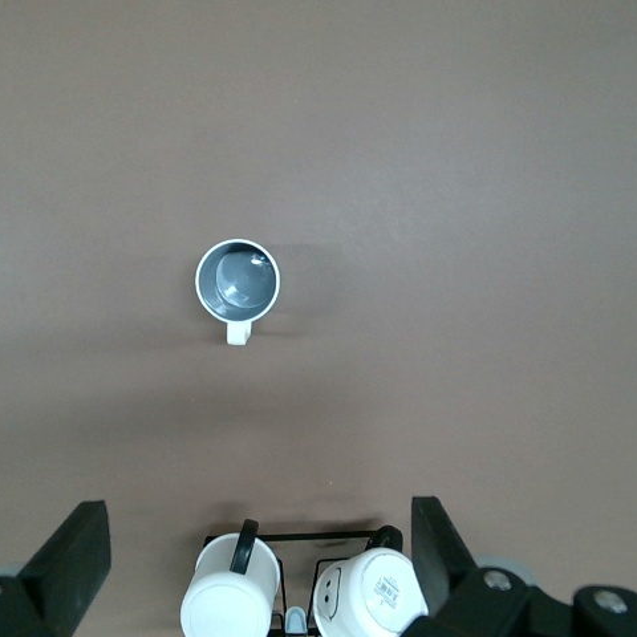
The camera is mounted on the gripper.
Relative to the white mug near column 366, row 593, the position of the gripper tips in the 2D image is higher.
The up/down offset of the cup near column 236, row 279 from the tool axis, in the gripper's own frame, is 0.057 m up.
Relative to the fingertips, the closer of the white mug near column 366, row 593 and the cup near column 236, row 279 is the white mug.
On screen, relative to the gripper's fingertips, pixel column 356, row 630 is lower.
